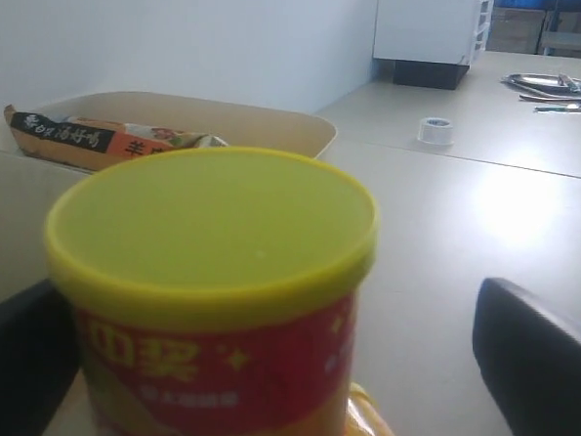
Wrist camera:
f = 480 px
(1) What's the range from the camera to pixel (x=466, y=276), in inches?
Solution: 17.4 inches
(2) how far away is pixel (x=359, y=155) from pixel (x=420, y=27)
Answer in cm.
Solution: 59.4 centimeters
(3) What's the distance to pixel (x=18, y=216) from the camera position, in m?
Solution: 0.302 meters
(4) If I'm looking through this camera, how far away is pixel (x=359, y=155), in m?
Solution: 0.724 meters
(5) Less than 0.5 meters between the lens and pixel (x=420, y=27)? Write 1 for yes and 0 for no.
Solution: 0
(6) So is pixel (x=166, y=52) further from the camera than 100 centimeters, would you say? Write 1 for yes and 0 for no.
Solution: 0
